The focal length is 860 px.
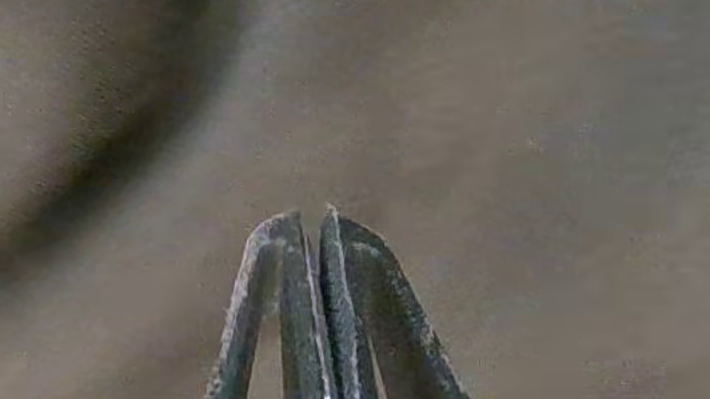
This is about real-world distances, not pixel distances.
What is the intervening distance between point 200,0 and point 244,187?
0.038m

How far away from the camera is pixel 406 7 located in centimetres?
14.6

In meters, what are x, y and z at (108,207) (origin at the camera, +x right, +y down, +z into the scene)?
(-0.049, 0.002, 0.166)

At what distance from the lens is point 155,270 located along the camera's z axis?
175mm

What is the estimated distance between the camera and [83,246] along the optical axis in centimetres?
17.2

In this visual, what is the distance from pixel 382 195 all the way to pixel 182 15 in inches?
2.06

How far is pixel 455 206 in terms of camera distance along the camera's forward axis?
0.583 ft

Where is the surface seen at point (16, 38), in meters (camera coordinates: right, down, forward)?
(-0.058, -0.028, 0.141)

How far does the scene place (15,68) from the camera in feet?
0.475

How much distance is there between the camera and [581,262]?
0.610 ft

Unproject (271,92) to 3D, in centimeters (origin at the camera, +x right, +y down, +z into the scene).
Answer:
(-1.5, -1.9, 15.2)

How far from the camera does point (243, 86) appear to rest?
0.151m

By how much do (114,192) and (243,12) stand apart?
0.151ft

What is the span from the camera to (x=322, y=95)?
15.3cm

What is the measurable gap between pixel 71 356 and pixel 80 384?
10 mm

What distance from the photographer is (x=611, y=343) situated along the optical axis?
0.199 m

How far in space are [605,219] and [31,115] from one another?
11.3 centimetres

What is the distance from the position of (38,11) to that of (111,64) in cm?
1.5
